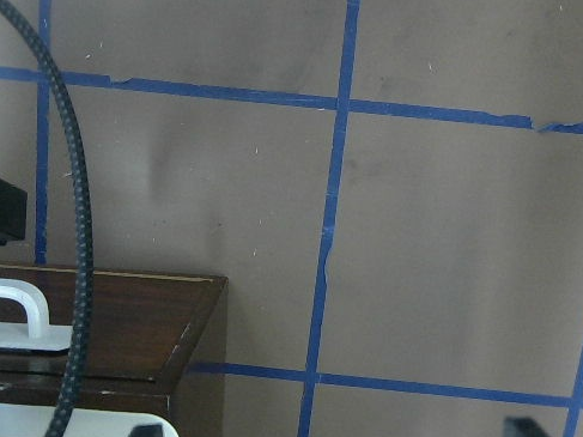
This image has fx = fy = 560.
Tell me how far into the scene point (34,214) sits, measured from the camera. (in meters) Close to 0.471 meters.
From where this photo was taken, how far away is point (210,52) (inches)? Around 17.5 inches.
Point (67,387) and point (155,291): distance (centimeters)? About 16.0 centimeters, straight-line.
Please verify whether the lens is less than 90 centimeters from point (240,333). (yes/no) Yes
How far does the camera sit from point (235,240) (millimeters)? Roughly 471 millimeters from the viewpoint.
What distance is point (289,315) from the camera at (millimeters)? About 482 millimeters.
